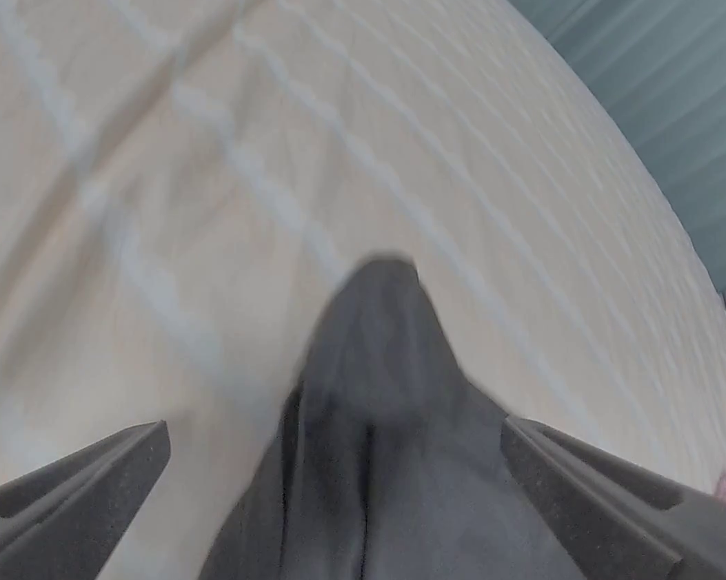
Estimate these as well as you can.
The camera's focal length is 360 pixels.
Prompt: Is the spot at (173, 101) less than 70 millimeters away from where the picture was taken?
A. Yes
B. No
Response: B

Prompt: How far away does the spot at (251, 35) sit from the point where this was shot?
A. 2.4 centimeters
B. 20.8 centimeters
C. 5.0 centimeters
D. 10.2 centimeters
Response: B

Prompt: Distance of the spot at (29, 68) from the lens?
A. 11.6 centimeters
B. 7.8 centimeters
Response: A

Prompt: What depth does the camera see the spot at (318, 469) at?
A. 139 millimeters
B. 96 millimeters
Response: A

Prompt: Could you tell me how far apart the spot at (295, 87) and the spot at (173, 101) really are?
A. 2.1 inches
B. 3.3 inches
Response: B

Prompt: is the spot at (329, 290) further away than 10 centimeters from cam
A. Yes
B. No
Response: A

